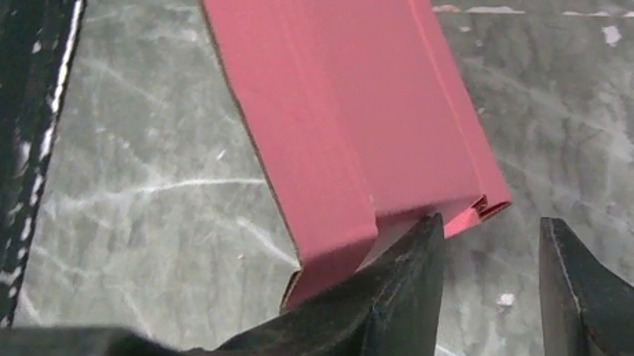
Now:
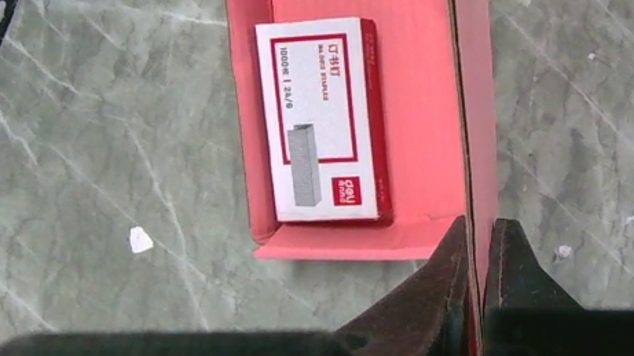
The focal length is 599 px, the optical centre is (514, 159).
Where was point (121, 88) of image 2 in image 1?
[115, 260]
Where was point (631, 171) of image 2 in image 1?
[548, 202]
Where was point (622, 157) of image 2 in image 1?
[535, 192]
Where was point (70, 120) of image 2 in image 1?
[81, 299]
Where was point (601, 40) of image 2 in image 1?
[485, 94]
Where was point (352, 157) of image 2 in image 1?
moved
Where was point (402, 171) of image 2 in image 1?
moved
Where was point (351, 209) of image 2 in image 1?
moved
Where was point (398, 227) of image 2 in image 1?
hidden
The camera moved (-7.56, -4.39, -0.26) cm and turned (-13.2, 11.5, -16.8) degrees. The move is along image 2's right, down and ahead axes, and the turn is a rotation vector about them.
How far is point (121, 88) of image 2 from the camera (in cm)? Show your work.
In image 1: (115, 260)
Lens distortion: small
Corrected for the turn = (115, 260) rotated by (13.2, -11.5, 16.8) degrees = (-87, -35)
Disparity in x = -87 - 121 = -208 px
Pixels from centre = -87 - 514 = -601 px
Depth = (focal length * move right - pixels from centre * move ahead) / disparity = (599 * (-7.56) - (-601) * (-0.26)) / (-208) = (-4528.44 - 156.26) / (-208) = -4684.7 / (-208) = 22.5 cm
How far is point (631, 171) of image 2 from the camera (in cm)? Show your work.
In image 1: (548, 202)
Lens distortion: small
Corrected for the turn = (548, 202) rotated by (13.2, -11.5, 16.8) degrees = (434, 55)
Disparity in x = 434 - 631 = -197 px
Pixels from centre = 434 - 514 = -80 px
Depth = (focal length * move right - pixels from centre * move ahead) / disparity = (599 * (-7.56) - (-80) * (-0.26)) / (-197) = (-4528.44 - 20.8) / (-197) = -4549.24 / (-197) = 23.1 cm
